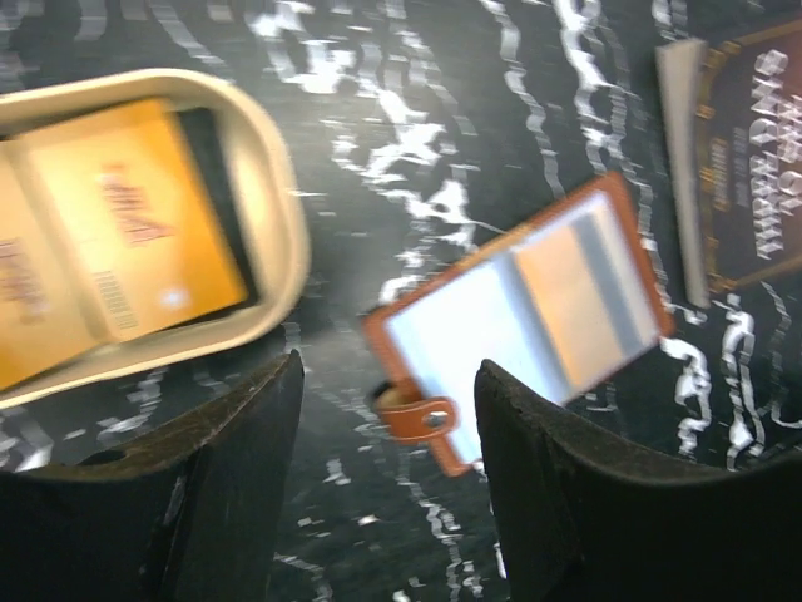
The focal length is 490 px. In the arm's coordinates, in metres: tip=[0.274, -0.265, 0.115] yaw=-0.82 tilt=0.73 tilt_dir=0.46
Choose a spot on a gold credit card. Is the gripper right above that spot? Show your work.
Gold credit card: at (123, 195)
Going straight down, the gripper lands at: (340, 309)
Error right in the image: about -0.087 m
Error up in the image: about 0.054 m
Image right, in the arm's axes = (cos(yaw), sin(yaw)) = (cos(-0.82), sin(-0.82)) = (0.682, -0.731)
Image up, in the arm's axes = (-sin(yaw), cos(yaw)) = (0.731, 0.682)
Move = error right * image right + error up * image up = -0.087 * (0.682, -0.731) + 0.054 * (0.731, 0.682) = (-0.020, 0.100) m
Target = tip + move = (0.274, -0.265) + (-0.020, 0.100) = (0.254, -0.165) m
Length of the move = sqrt((-0.020)^2 + 0.100^2) = 0.102 m
Lined up (within 0.02 m)? 0.102 >= 0.02, so no
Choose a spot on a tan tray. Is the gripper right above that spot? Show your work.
Tan tray: at (252, 131)
Going straight down, the gripper lands at: (340, 309)
Error right in the image: about -0.037 m
Error up in the image: about 0.077 m
Image right, in the arm's axes = (cos(yaw), sin(yaw)) = (cos(-0.82), sin(-0.82)) = (0.682, -0.731)
Image up, in the arm's axes = (-sin(yaw), cos(yaw)) = (0.731, 0.682)
Move = error right * image right + error up * image up = -0.037 * (0.682, -0.731) + 0.077 * (0.731, 0.682) = (0.031, 0.080) m
Target = tip + move = (0.274, -0.265) + (0.031, 0.080) = (0.305, -0.185) m
Length of the move = sqrt(0.031^2 + 0.080^2) = 0.086 m
Lined up (within 0.02 m)? 0.086 >= 0.02, so no
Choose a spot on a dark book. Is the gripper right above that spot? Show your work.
Dark book: at (731, 87)
Going straight down, the gripper lands at: (340, 309)
Error right in the image: about 0.203 m
Error up in the image: about 0.111 m
Image right, in the arm's axes = (cos(yaw), sin(yaw)) = (cos(-0.82), sin(-0.82)) = (0.682, -0.731)
Image up, in the arm's axes = (-sin(yaw), cos(yaw)) = (0.731, 0.682)
Move = error right * image right + error up * image up = 0.203 * (0.682, -0.731) + 0.111 * (0.731, 0.682) = (0.220, -0.073) m
Target = tip + move = (0.274, -0.265) + (0.220, -0.073) = (0.494, -0.338) m
Length of the move = sqrt(0.220^2 + (-0.073)^2) = 0.232 m
Lined up (within 0.02 m)? 0.232 >= 0.02, so no
